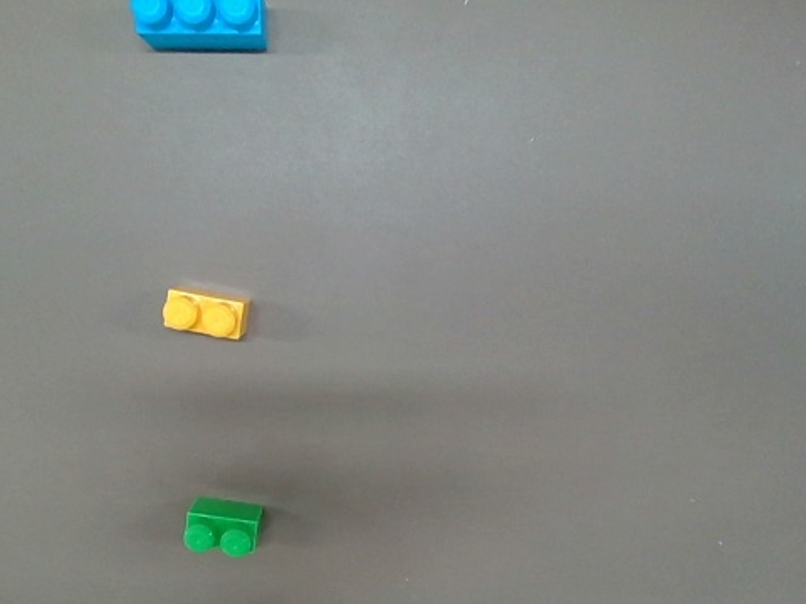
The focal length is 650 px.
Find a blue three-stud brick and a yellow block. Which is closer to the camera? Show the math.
Blue three-stud brick: pixel (190, 17), depth ≈ 47.1 cm
Yellow block: pixel (193, 311), depth ≈ 52.9 cm
Depths: 47.1 < 52.9
Answer: blue three-stud brick
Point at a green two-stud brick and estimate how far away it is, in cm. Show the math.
Pixel: (219, 524)
Opposite edges: (187, 522), (259, 532)
Span in the image = sqrt((259 - 187)^2 + (532 - 522)^2) = 73 px
Real span ≈ 6.3 cm
Distance from the camera = focal length * real span / span in the image = 650 * 6.3 / 73 = 56.1 cm
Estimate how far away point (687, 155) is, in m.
0.539
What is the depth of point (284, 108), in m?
0.532
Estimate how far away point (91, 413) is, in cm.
59.2
